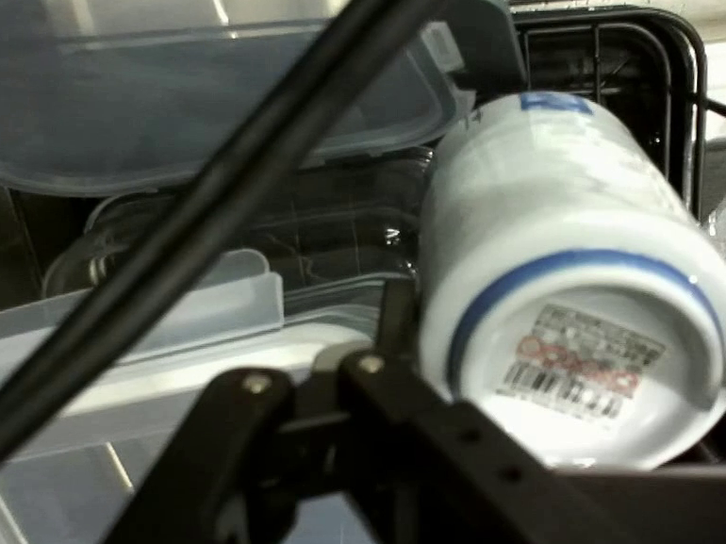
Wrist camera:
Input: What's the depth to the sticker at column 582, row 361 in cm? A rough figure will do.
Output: 14
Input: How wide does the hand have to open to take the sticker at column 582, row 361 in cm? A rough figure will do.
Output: 3
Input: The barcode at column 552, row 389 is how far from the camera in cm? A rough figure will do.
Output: 14
